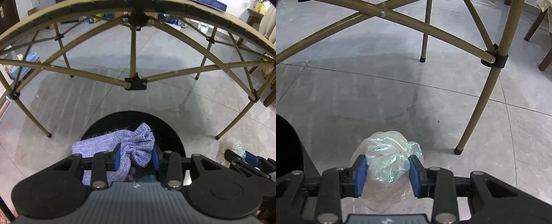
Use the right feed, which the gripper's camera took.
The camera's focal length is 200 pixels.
- Tell me how far into the scene the point at <551, 41> sits, measured from the camera. [cm]
- Approximately 130.4 cm.
- Compare the depth of the point at <415, 22> and the point at <516, 115>; which is closer to the camera?
- The point at <415, 22>.
- How far back from the lens is the point at <369, 147> in cm?
- Approximately 13.9 cm.
